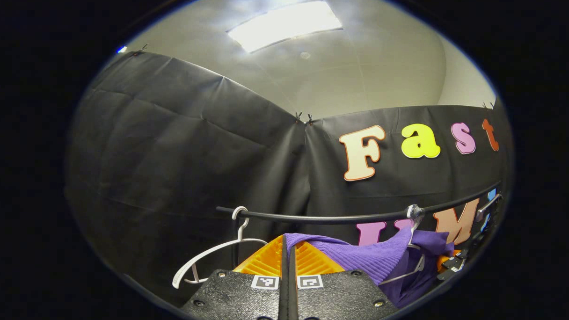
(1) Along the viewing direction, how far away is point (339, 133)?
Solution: approximately 85.4 centimeters
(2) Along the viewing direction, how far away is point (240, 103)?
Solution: approximately 65.3 centimeters
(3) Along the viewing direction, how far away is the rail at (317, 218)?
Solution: approximately 23.4 centimeters
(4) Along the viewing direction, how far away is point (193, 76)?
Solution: approximately 47.8 centimeters
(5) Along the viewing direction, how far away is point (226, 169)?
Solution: approximately 52.0 centimeters
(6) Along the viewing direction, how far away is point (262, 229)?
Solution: approximately 54.4 centimeters
